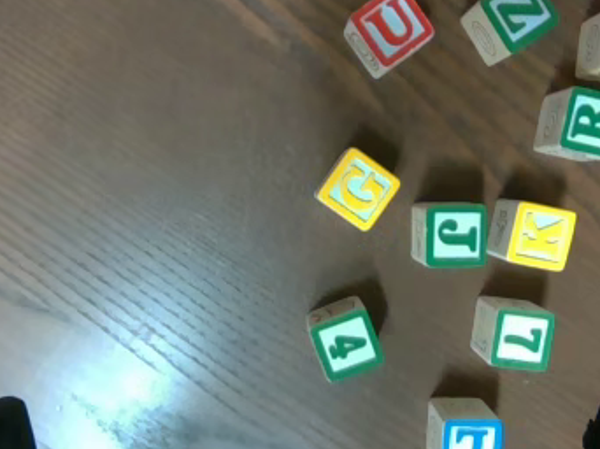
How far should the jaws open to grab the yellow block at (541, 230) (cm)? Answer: Maybe 2.9 cm.
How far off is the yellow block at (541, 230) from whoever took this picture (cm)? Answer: Close to 27.5 cm.
